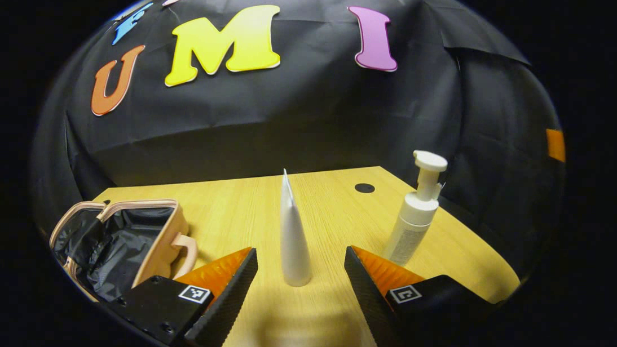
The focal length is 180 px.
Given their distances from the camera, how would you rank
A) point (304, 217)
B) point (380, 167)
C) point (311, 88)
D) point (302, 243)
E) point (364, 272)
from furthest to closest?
1. point (380, 167)
2. point (311, 88)
3. point (304, 217)
4. point (302, 243)
5. point (364, 272)

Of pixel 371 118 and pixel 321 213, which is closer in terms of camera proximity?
pixel 321 213

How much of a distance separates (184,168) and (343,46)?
0.61 meters

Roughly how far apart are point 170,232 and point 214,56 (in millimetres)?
476

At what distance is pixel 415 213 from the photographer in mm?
155

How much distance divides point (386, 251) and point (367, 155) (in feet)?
1.27

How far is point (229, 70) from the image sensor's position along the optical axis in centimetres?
35.6

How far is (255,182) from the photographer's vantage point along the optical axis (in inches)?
18.43

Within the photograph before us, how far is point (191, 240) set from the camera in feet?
0.60

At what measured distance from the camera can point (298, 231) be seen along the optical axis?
0.15 m

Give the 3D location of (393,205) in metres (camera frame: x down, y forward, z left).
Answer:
(0.078, 0.352, -0.184)

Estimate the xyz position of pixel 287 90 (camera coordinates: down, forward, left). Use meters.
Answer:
(-0.241, 0.410, 0.053)

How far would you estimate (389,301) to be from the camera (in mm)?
60

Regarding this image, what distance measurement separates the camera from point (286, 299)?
0.536 ft

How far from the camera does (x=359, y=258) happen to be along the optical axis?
0.384 ft

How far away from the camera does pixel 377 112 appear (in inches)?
18.92

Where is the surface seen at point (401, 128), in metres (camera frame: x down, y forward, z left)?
(-0.170, 0.515, -0.305)

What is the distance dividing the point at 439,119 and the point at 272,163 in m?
0.62

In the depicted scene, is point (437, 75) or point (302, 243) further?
point (437, 75)

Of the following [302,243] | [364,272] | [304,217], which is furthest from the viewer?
[304,217]

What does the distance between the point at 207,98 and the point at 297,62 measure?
257 millimetres

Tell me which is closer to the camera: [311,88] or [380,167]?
[311,88]

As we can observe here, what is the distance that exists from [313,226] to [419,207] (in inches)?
7.61
